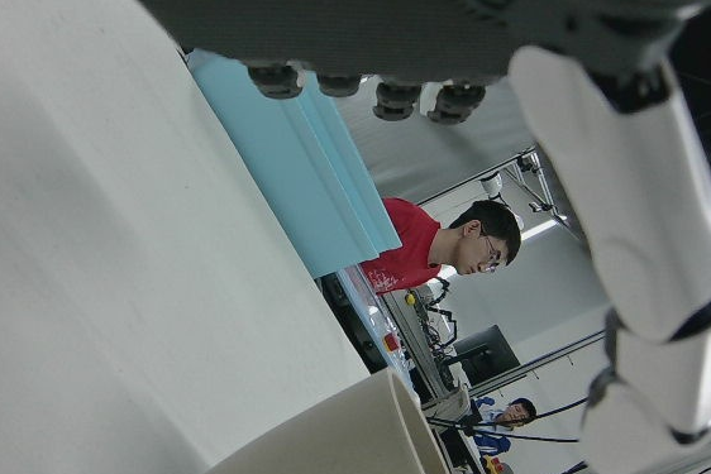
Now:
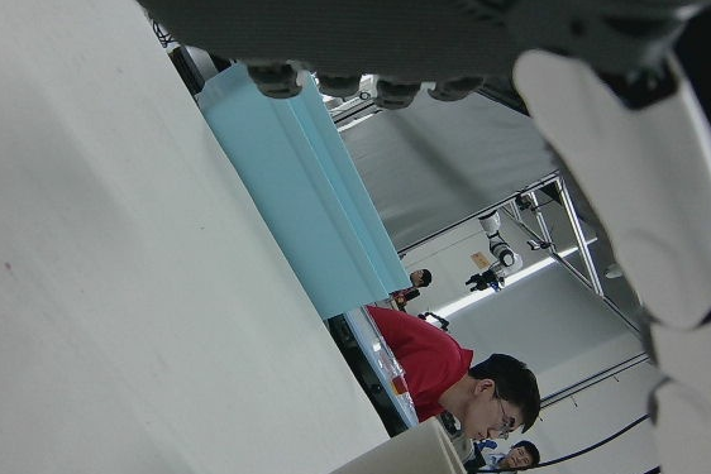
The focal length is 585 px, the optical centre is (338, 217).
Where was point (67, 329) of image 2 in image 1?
[40, 282]
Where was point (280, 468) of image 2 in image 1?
[258, 417]
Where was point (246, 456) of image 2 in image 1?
[222, 405]
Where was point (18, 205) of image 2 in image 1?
out of view
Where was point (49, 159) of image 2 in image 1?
[24, 119]
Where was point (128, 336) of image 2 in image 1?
[103, 290]
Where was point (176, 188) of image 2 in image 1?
[159, 148]
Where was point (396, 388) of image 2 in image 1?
[388, 345]
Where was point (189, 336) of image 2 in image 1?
[167, 292]
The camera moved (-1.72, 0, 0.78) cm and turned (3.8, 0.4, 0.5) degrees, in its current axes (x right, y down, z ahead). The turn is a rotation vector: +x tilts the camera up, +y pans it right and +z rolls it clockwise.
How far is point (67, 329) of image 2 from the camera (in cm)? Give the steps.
Match in image 1: (40, 282)
Lens distortion: small
With the camera's turn undone = (40, 282) rotated by (-3.8, -0.4, -0.5) degrees = (33, 325)
Disparity in x = 33 - 67 = -34 px
Pixels from centre = 33 - 338 = -305 px
Depth = (focal length · move right - pixels from centre · move ahead) / disparity = (585 · (-1.72) - (-305) · 0.78) / (-34) = (-1006.2 - (-237.9)) / (-34) = -768.3 / (-34) = 22.6 cm
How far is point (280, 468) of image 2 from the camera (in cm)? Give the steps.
Match in image 1: (258, 417)
Lens distortion: small
With the camera's turn undone = (258, 417) rotated by (-3.8, -0.4, -0.5) degrees = (254, 462)
Disparity in x = 254 - 280 = -26 px
Pixels from centre = 254 - 338 = -84 px
Depth = (focal length · move right - pixels from centre · move ahead) / disparity = (585 · (-1.72) - (-84) · 0.78) / (-26) = (-1006.2 - (-65.52)) / (-26) = -940.68 / (-26) = 36.2 cm
